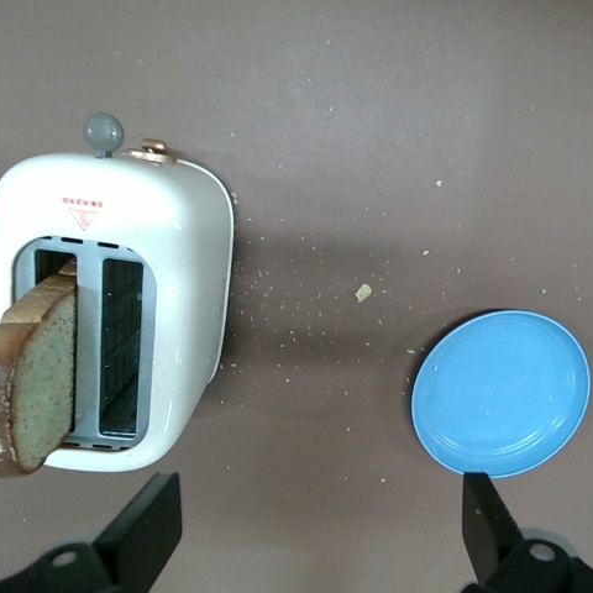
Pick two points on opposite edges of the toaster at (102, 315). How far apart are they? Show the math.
Physical size ≈ 23.9 cm
Edges: (90, 469), (119, 122)
Size in pixels = √((119 − 90)² + (469 − 122)²) = 348 px
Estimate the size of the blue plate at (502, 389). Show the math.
Physical size ≈ 19.5 cm
Edges: (413, 393), (588, 393)
Size in pixels = 588 − 413 = 175 px
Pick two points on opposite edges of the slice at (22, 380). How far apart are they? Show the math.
Physical size ≈ 10.3 cm
Edges: (19, 474), (25, 295)
Size in pixels = √((25 − 19)² + (474 − 295)²) = 179 px
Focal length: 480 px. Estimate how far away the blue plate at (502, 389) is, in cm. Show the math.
Depth = focal length × physical size ÷ size in pixels = 480 × 19.5 ÷ 175 = 53.5 cm
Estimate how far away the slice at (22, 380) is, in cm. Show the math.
Depth = focal length × physical size ÷ size in pixels = 480 × 10.3 ÷ 179 = 27.6 cm
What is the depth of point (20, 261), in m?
0.300
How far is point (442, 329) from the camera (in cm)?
51.0
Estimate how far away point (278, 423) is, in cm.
52.2
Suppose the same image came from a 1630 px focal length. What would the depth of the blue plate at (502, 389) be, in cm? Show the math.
Depth = focal length × physical size ÷ size in pixels = 1630 × 19.5 ÷ 175 = 181.6 cm
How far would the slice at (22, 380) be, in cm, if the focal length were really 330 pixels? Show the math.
Depth = focal length × physical size ÷ size in pixels = 330 × 10.3 ÷ 179 = 19.0 cm
